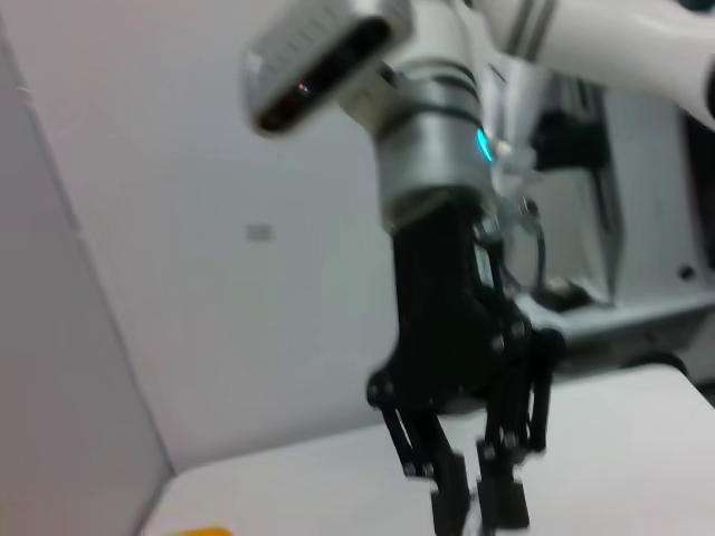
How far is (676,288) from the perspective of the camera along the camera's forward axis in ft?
6.734

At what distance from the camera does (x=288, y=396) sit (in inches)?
33.20

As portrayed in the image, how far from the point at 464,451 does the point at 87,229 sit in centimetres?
48.8

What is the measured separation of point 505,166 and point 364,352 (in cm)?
120.1

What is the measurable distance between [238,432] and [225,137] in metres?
0.365

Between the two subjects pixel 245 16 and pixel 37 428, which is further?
pixel 245 16

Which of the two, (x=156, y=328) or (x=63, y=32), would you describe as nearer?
(x=63, y=32)

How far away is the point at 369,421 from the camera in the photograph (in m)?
0.850

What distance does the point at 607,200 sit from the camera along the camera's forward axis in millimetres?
2013

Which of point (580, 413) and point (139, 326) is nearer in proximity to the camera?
point (580, 413)

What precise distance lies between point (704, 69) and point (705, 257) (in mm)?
1845

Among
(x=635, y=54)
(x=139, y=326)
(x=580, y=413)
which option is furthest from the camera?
(x=139, y=326)

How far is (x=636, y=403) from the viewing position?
707mm

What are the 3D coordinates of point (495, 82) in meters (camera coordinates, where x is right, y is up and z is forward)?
(0.431, 0.562, 2.033)

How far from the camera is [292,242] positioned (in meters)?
0.790

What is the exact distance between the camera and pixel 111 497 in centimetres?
72.3

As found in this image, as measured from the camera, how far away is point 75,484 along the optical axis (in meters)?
0.665

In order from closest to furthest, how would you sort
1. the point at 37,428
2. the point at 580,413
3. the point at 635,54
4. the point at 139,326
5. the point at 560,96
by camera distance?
the point at 635,54 → the point at 37,428 → the point at 580,413 → the point at 139,326 → the point at 560,96

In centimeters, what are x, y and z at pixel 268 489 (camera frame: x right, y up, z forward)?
(-8.9, -24.1, 75.1)

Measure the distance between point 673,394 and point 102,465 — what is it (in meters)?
0.595

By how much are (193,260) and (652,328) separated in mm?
1662

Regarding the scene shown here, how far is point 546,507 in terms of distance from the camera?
59.8 centimetres

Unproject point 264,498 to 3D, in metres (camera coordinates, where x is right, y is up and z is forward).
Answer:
(-0.092, -0.246, 0.737)
